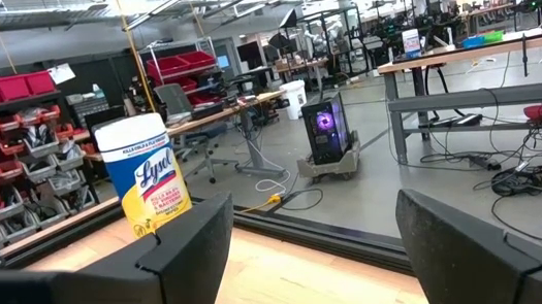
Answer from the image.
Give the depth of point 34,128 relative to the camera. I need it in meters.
1.939 m
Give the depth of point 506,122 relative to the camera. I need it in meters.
2.251 m
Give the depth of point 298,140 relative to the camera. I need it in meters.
3.813 m
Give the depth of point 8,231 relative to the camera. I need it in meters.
1.894 m
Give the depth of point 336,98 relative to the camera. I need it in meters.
2.605 m
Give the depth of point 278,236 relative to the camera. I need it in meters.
0.490 m
